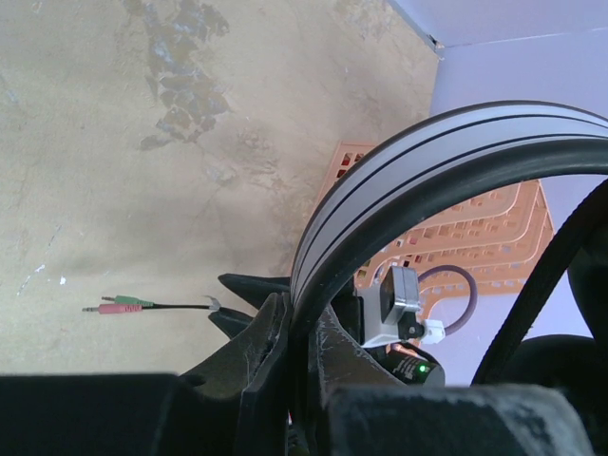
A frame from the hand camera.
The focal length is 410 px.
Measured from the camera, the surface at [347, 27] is 60.4 cm away.
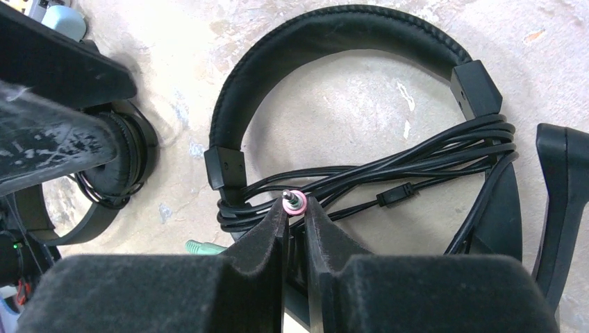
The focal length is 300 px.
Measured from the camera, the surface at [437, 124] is 16.8 cm away.
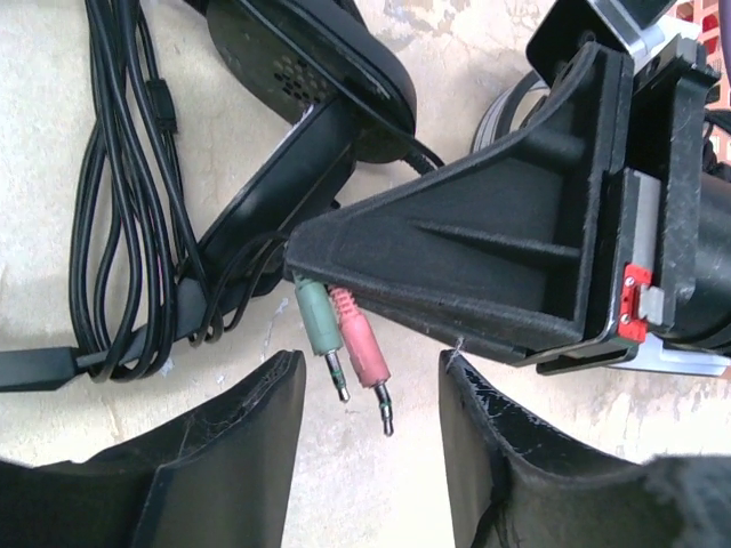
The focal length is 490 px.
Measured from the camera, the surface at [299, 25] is 16.8 cm away.
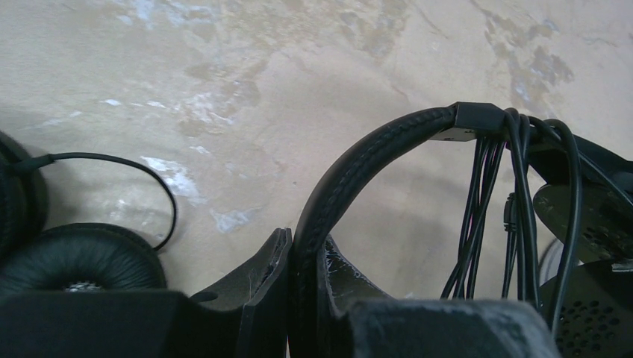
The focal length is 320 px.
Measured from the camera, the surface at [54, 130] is 17.1 cm away.
